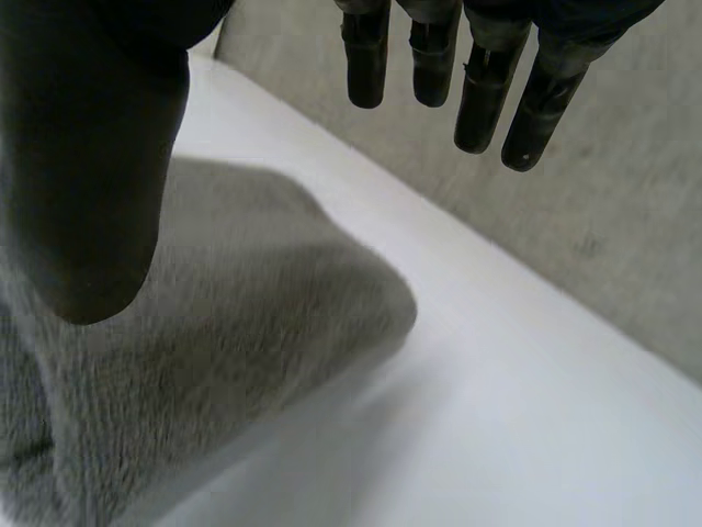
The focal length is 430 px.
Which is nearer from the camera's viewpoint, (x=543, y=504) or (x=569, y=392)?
(x=543, y=504)

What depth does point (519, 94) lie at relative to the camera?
23.01 inches

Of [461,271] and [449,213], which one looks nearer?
[461,271]

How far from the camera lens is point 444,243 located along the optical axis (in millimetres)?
557

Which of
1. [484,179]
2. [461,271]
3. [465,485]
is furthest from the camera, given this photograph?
[484,179]

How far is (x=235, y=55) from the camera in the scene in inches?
33.93

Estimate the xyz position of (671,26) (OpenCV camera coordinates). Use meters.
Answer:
(0.366, -0.263, 0.483)

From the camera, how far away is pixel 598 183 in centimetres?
55.0

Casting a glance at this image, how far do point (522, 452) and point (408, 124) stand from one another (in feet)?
1.72

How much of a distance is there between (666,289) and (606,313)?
7.4 centimetres

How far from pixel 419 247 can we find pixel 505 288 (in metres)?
0.12

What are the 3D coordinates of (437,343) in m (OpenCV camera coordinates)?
(0.073, 0.068, 0.352)

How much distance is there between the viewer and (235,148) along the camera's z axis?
527mm

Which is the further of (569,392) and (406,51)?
(406,51)

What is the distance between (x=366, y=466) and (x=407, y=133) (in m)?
0.56

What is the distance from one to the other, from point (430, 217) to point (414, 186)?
98 millimetres

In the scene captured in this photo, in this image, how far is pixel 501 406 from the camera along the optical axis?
1.033ft

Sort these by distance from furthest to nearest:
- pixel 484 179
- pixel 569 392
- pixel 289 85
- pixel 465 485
pixel 289 85
pixel 484 179
pixel 569 392
pixel 465 485

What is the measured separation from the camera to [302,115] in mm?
783

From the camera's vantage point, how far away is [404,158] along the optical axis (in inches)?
27.40

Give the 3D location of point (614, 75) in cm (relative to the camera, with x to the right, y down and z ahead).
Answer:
(32.6, -22.5, 52.0)

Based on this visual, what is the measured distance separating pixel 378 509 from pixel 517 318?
0.30 m

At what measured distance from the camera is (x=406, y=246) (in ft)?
1.62
